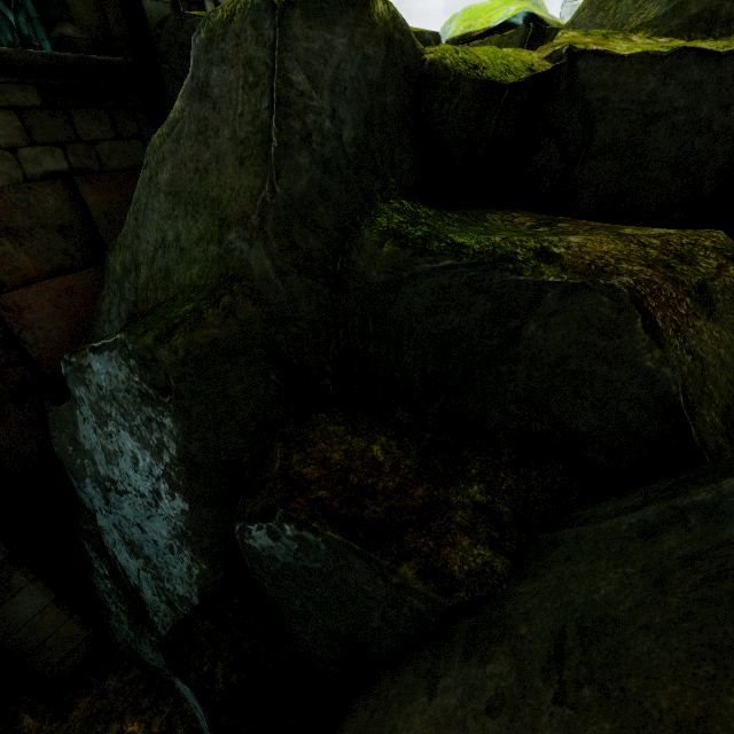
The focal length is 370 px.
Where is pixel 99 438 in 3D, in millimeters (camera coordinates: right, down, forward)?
(-2122, 568, 2908)

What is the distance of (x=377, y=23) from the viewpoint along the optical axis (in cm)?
213

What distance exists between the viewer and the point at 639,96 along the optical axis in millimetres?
2658

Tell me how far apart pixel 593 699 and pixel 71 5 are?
19.3ft

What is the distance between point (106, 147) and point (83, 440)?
307 centimetres

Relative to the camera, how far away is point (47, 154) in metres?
3.52

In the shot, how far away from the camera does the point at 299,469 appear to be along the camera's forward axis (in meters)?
2.09

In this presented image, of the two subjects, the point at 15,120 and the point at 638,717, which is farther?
the point at 15,120

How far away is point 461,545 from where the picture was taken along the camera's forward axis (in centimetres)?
169

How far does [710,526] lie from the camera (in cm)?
103

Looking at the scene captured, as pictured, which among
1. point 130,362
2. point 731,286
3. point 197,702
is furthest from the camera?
point 197,702

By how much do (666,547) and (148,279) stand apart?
342 centimetres

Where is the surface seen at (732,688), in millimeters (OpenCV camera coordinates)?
(726, 639, 729)

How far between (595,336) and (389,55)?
6.63 ft

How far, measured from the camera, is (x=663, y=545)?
111 cm

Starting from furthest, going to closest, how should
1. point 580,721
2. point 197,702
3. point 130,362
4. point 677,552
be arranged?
point 197,702 > point 130,362 > point 677,552 > point 580,721

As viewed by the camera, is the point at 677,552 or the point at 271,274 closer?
the point at 677,552

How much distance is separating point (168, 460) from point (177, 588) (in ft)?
5.20

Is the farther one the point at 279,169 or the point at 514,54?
the point at 514,54

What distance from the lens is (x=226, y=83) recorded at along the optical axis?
212cm

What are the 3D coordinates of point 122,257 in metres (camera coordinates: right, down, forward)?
(-2.17, -0.97, 3.25)

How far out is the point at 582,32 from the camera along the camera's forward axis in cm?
297

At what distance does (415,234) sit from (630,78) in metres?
2.13
